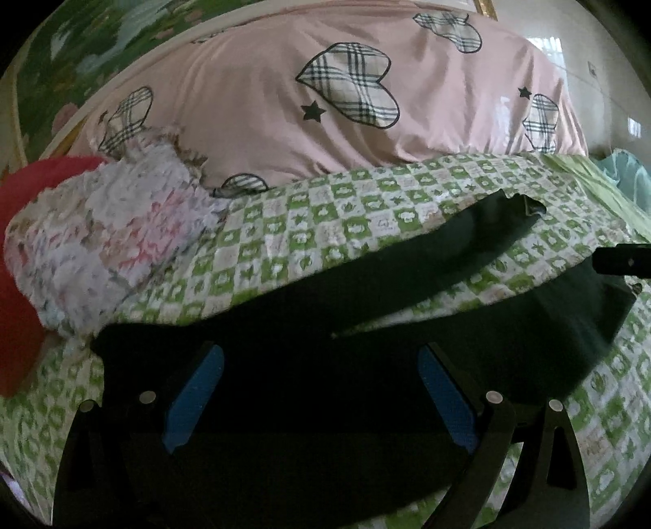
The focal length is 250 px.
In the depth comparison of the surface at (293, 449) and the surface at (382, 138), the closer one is the surface at (293, 449).
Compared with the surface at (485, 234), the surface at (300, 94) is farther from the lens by 8 cm.
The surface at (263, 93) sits 36 cm from the camera.
